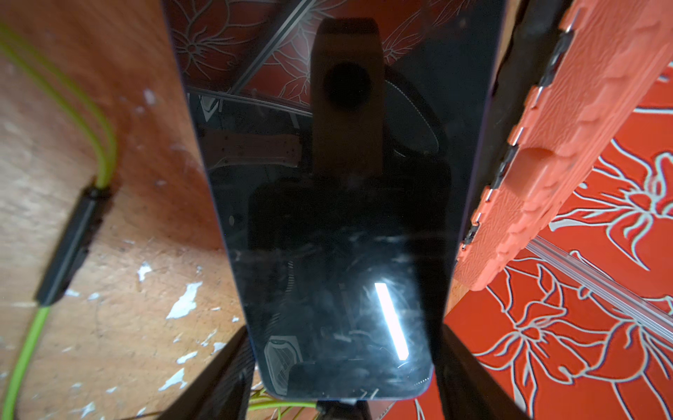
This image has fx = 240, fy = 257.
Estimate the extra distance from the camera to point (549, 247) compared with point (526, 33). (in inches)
20.0 inches
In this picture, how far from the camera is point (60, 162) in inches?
2.3 inches
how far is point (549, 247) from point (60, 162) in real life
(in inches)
34.2 inches
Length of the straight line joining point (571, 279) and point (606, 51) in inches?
29.2 inches
